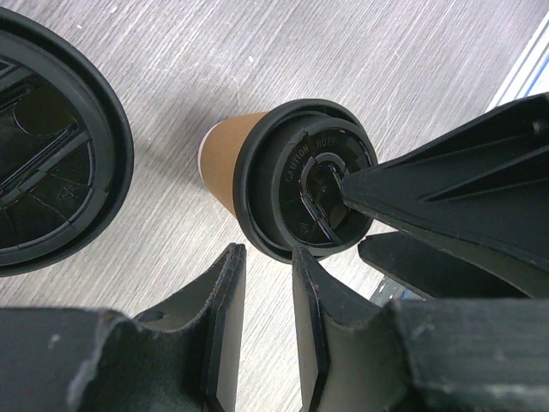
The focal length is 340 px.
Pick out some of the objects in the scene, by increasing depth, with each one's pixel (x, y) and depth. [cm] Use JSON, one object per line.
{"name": "black plastic cup lid", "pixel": [66, 143], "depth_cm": 10.9}
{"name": "black plastic cup lid", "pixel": [290, 169], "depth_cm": 15.8}
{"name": "brown paper coffee cup", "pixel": [219, 151], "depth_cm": 19.3}

